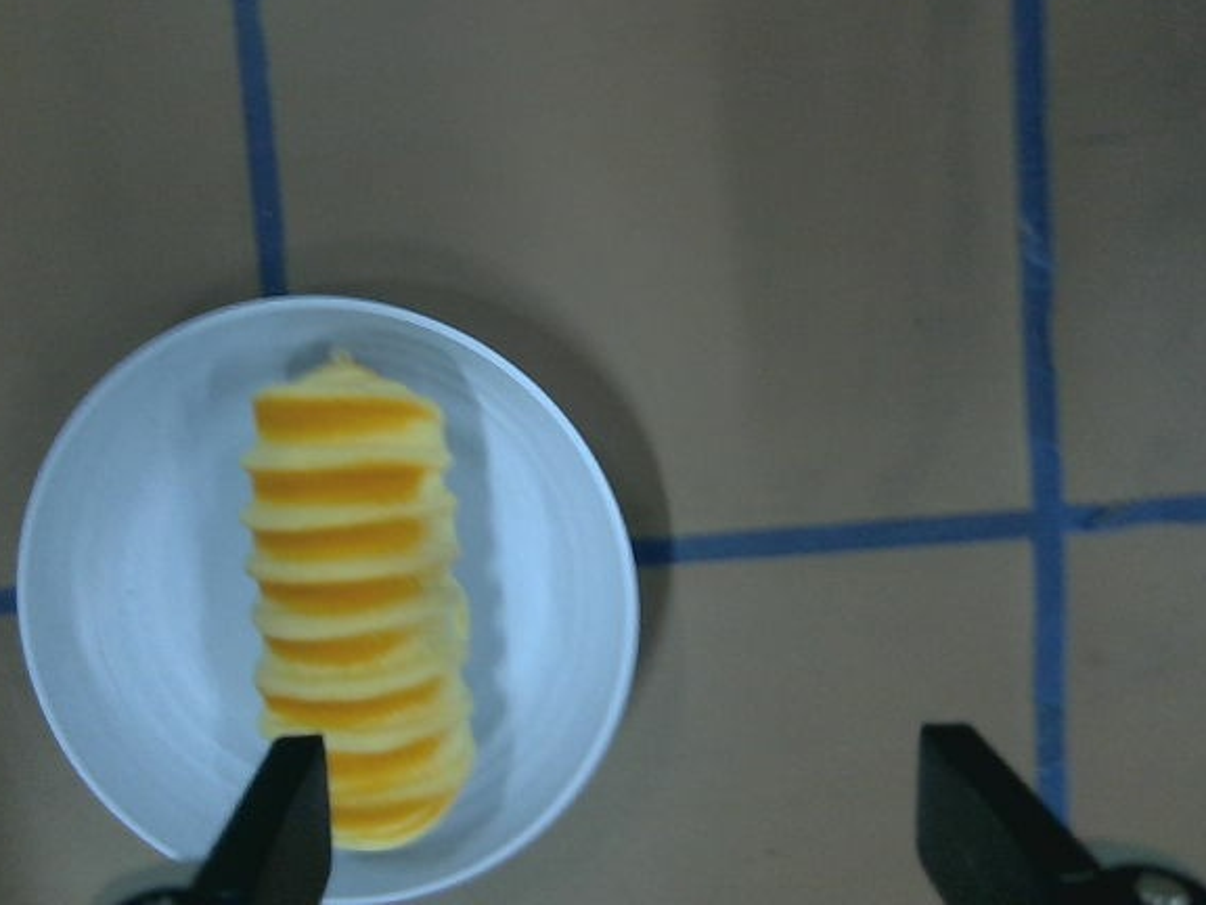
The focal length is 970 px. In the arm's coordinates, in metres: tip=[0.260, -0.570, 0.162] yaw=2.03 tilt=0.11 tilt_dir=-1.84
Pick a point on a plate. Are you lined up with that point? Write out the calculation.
Plate: pixel (143, 644)
Where the gripper would land: (622, 572)
Error right in the image ~ -0.166 m
Error up in the image ~ -0.029 m
Image right, in the arm's axes = (cos(yaw), sin(yaw)) = (cos(2.03), sin(2.03)) = (-0.443, 0.896)
Image up, in the arm's axes = (-sin(yaw), cos(yaw)) = (-0.896, -0.443)
Move = error right * image right + error up * image up = -0.166 * (-0.443, 0.896) + (-0.029) * (-0.896, -0.443) = (0.100, -0.136) m
New position = tip + move = (0.260, -0.570) + (0.100, -0.136) = (0.360, -0.706) m
Length of the move = sqrt(0.100**2 + (-0.136)**2) = 0.169 m
Lined up (within 0.02 m)? 0.169 >= 0.02, so no
